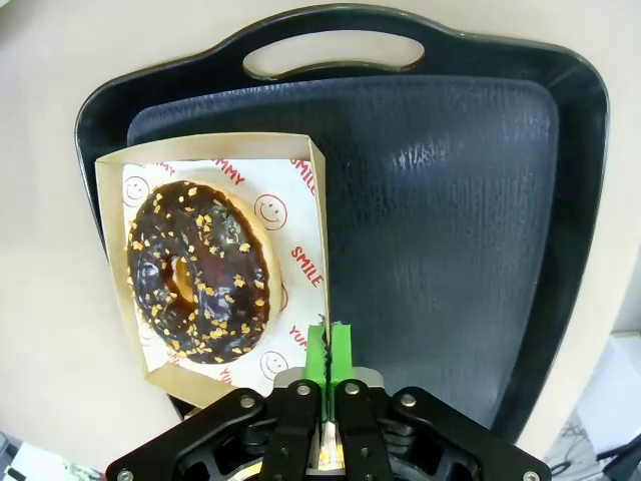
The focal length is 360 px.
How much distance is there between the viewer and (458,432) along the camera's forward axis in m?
0.081

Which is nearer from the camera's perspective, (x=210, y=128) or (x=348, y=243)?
(x=210, y=128)

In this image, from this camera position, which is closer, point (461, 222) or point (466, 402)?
point (461, 222)

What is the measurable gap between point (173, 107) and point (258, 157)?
7.1 cm

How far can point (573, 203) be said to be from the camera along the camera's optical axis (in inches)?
6.80

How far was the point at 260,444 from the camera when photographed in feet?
0.311

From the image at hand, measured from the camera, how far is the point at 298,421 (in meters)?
0.088

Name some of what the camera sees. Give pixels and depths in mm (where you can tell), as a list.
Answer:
- chocolate donut [197, 272]
- box [311, 200]: 148 mm

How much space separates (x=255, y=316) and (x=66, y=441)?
49.8cm

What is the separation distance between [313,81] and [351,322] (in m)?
0.147

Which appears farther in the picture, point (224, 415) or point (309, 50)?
point (309, 50)

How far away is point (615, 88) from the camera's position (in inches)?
5.97

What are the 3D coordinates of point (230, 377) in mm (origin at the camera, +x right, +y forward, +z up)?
(-51, 189, -71)

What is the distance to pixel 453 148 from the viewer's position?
6.99 inches

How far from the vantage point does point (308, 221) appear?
0.151m

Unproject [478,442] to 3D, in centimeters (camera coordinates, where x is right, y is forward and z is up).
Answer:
(3.9, 7.6, -4.8)

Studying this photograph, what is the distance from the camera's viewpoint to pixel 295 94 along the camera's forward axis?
0.171 meters

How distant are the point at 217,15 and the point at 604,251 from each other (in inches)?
11.26
